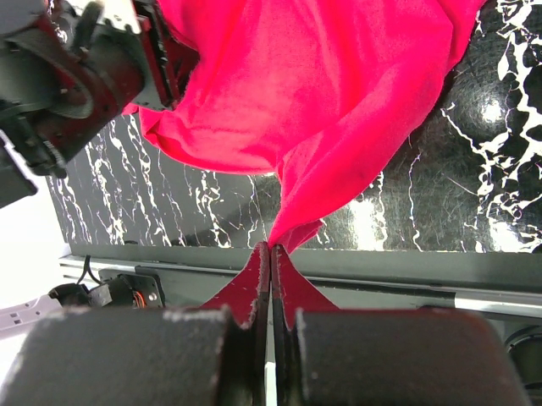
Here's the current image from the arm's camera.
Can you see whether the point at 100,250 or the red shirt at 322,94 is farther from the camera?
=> The point at 100,250 is the more distant one.
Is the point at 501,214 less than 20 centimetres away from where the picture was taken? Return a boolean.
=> False
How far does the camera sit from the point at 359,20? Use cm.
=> Approximately 27 centimetres.
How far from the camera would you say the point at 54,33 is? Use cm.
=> Looks like 20 centimetres.
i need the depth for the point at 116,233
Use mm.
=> The camera is 608 millimetres from the point at 116,233.
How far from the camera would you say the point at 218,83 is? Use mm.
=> 375 millimetres.
